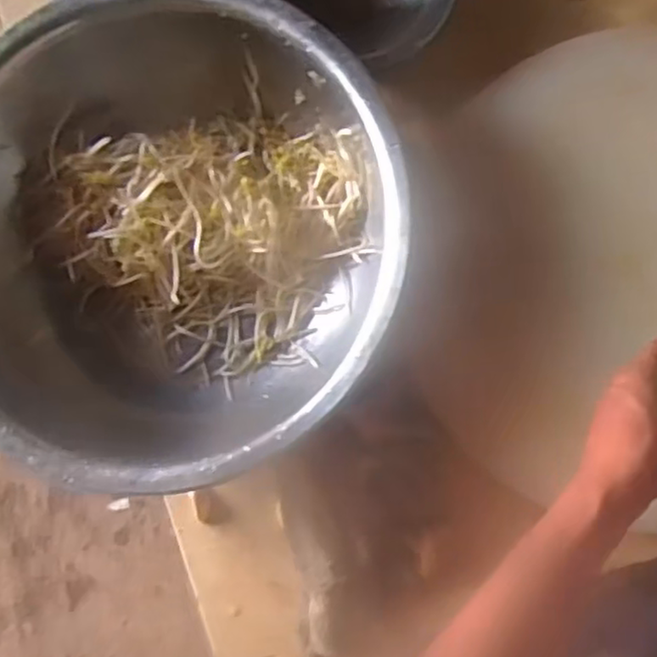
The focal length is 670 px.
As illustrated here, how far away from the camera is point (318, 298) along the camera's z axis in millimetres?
580

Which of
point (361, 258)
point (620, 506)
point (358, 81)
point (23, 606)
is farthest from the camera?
point (23, 606)

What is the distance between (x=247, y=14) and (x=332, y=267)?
0.194m

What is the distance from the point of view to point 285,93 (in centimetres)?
57.6

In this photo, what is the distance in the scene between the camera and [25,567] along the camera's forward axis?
4.923 feet

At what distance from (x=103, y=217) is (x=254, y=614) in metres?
0.349

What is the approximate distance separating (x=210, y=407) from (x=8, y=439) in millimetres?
147

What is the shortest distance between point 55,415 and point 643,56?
563mm

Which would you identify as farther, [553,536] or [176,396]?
[176,396]

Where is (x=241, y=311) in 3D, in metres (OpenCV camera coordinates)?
(-0.070, -0.012, 0.593)

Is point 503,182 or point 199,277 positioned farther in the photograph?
point 199,277

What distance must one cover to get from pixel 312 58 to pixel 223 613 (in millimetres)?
439

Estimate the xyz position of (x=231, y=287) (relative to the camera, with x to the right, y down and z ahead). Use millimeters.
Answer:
(-78, -33, 588)

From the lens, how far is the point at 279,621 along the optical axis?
56.0cm

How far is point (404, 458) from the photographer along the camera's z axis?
20.51 inches

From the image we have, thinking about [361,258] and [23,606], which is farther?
[23,606]

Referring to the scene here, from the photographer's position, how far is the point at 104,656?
4.721ft

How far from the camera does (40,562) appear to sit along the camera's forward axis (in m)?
1.496

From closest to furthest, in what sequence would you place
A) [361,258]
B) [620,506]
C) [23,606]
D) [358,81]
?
[620,506] < [358,81] < [361,258] < [23,606]

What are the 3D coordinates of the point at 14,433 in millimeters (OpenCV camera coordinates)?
(-214, 75, 505)

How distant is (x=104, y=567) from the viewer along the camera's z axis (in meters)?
1.451

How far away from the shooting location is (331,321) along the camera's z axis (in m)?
0.562

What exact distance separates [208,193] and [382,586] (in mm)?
343
